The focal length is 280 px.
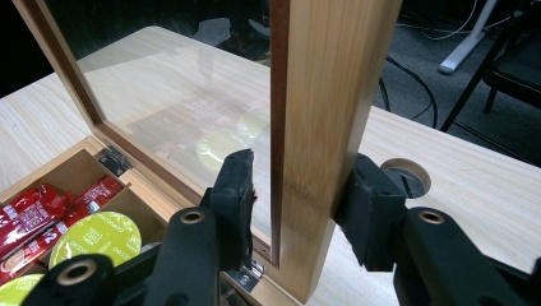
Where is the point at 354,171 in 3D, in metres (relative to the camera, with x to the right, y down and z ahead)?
(0.026, 0.006, 0.086)

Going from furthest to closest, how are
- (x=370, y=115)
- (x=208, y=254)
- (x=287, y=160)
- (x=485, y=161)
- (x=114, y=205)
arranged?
(x=370, y=115)
(x=485, y=161)
(x=114, y=205)
(x=287, y=160)
(x=208, y=254)

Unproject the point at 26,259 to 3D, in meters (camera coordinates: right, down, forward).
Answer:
(-0.156, 0.068, 0.177)

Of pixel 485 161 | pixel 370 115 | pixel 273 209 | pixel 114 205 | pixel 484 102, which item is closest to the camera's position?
pixel 273 209

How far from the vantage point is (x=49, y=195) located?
0.679 ft

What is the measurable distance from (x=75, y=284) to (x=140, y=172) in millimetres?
172

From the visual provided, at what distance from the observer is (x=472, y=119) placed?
46.87 inches

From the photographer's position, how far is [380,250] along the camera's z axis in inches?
3.07

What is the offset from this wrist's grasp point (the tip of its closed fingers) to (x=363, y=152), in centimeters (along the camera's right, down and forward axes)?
(9.5, -1.0, 19.5)

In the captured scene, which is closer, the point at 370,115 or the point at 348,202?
the point at 348,202

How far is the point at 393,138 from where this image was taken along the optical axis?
0.32 meters

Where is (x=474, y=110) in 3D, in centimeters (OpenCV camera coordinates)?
(91.3, -19.4, 122.6)

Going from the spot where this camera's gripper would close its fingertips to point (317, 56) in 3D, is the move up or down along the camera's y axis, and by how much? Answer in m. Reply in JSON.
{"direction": "up", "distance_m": 0.030}

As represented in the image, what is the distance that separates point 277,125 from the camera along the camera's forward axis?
0.260 feet

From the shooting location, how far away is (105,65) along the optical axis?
181mm

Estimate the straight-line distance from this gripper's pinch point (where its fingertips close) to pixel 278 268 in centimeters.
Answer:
6.1

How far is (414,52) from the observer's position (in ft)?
5.07

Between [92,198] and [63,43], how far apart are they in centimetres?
11.6

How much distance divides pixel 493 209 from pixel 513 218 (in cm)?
1.6

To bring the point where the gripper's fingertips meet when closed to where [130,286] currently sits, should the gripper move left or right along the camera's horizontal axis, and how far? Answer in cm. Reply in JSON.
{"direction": "left", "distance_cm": 4.2}

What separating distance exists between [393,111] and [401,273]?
1.32 metres

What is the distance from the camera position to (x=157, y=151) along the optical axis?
0.691 feet

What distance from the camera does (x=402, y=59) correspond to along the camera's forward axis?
1.51 meters

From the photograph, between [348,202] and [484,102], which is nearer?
[348,202]

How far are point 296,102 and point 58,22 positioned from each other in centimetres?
19.1

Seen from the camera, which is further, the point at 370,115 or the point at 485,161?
the point at 370,115
